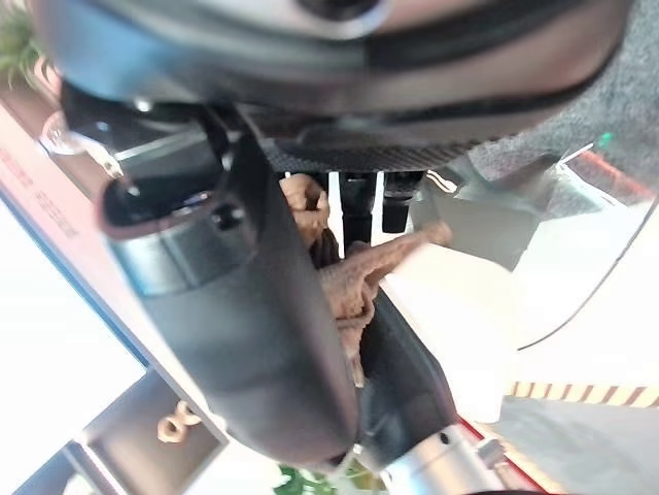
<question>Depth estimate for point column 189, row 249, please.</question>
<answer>Its depth is about 0.064 m.</answer>
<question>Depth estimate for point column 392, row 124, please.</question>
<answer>Its depth is about 0.060 m.</answer>
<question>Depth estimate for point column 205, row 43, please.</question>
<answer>Its depth is about 0.047 m.</answer>
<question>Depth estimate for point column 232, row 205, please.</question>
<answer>Its depth is about 0.065 m.</answer>
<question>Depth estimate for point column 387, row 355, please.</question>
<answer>Its depth is about 0.203 m.</answer>
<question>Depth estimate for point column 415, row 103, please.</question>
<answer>Its depth is about 0.056 m.</answer>
